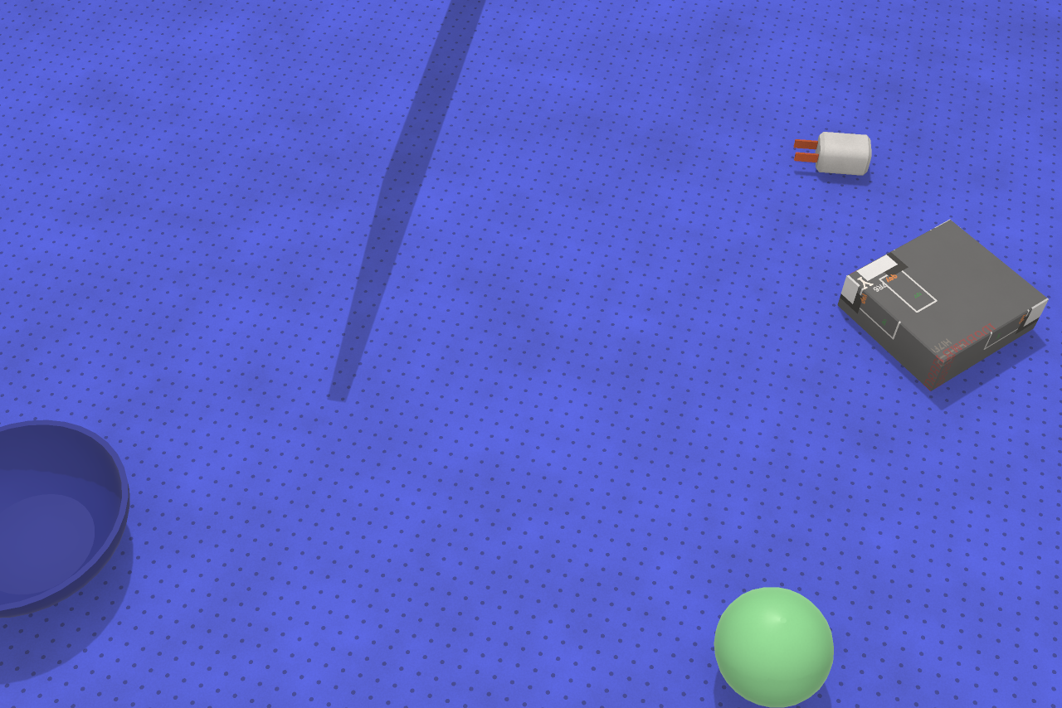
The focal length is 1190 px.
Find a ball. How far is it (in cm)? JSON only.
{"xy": [773, 647], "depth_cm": 51.8}
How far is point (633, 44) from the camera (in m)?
0.865
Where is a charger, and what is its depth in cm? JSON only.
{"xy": [837, 152], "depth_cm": 76.3}
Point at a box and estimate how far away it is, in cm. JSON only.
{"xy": [941, 303], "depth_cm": 67.2}
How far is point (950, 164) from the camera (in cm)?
78.5
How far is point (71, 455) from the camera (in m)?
0.619
